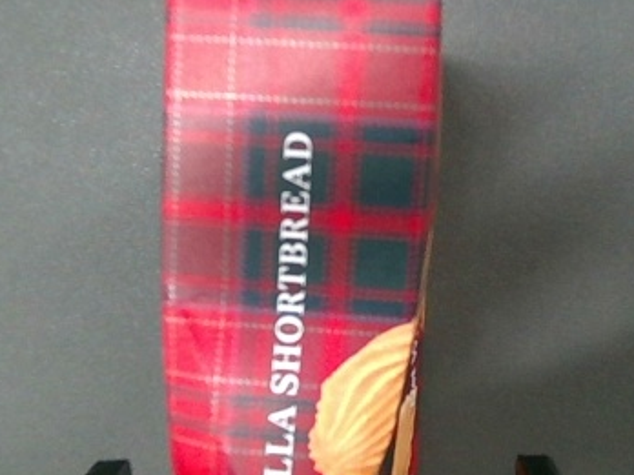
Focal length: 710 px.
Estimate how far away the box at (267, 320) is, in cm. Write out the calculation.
True size ≈ 3.7 cm
Edge pixels: (164, 318), (421, 324)
Apparent size = √((421 - 164)² + (324 - 318)²) = 257 px
Distance = focal length · true size / apparent size = 710 · 3.7 / 257 = 10.2 cm
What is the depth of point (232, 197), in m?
0.099
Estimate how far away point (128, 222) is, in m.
0.208
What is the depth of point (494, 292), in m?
0.205
